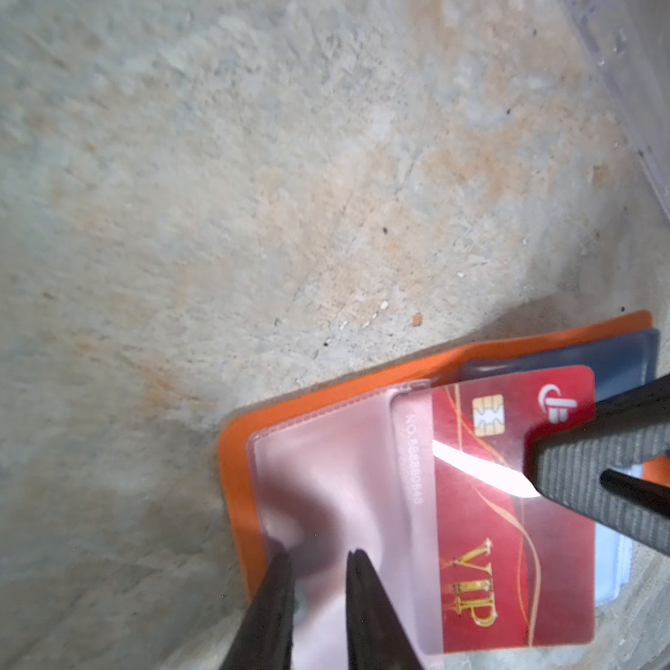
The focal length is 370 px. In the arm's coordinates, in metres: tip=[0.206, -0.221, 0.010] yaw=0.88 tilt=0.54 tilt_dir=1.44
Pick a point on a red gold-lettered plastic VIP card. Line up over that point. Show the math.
Red gold-lettered plastic VIP card: pixel (497, 522)
Going straight down, the gripper lands at: (304, 559)
Gap right in the image: about 0.054 m
Gap up in the image: about 0.003 m
Image right, in the arm's axes = (cos(yaw), sin(yaw)) = (cos(0.88), sin(0.88)) = (0.637, 0.771)
Image up, in the arm's axes = (-sin(yaw), cos(yaw)) = (-0.771, 0.637)
Move = gap right * image right + gap up * image up = 0.054 * (0.637, 0.771) + 0.003 * (-0.771, 0.637) = (0.032, 0.044) m
Target = tip + move = (0.206, -0.221) + (0.032, 0.044) = (0.238, -0.177) m
Distance to move = sqrt(0.032^2 + 0.044^2) = 0.054 m
Already lined up (within 0.02 m)? 0.054 >= 0.02, so no
